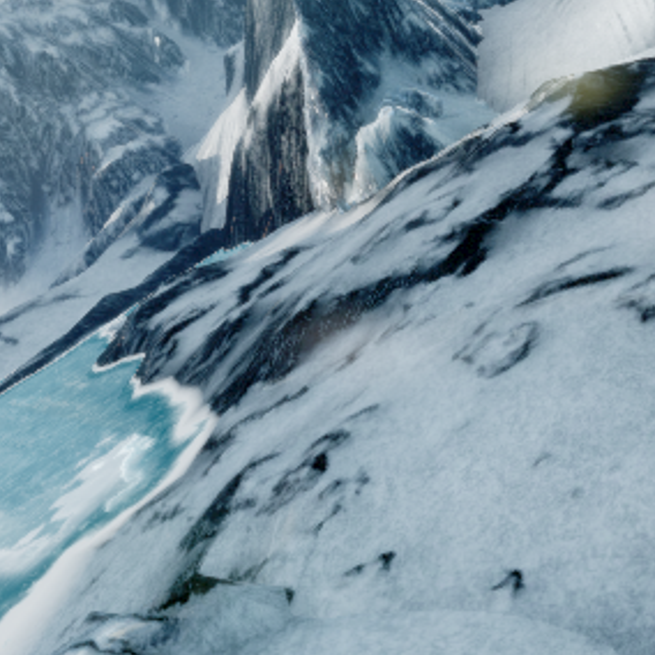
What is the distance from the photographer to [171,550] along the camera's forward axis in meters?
8.58

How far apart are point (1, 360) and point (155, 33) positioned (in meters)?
40.2

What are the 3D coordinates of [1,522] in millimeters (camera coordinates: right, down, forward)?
(-5676, 3311, 15745)

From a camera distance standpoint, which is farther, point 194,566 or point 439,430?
point 194,566

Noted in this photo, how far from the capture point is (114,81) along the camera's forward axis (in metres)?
64.8

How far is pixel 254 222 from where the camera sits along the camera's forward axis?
31.8m

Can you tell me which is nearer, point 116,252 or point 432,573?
point 432,573

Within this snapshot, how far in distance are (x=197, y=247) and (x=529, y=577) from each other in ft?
111

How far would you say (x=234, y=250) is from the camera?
3405 cm

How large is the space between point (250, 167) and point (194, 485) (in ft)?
80.0

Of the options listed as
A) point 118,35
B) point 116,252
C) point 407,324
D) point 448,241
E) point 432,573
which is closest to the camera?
point 432,573

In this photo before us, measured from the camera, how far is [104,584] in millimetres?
9171

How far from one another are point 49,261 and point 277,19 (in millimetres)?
27471

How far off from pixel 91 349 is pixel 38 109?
41.5 m

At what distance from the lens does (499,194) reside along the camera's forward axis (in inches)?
457

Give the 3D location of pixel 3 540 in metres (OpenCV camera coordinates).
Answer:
(-5.19, 3.36, 14.56)

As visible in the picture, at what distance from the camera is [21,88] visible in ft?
213

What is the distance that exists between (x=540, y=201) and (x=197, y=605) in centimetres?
740

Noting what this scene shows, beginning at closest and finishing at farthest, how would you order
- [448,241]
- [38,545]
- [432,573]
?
[432,573]
[448,241]
[38,545]

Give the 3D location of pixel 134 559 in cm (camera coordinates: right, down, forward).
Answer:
(-195, 239, 916)

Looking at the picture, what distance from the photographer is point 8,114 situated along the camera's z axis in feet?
213

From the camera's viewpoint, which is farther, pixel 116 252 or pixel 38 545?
pixel 116 252

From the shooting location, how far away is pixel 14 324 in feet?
133
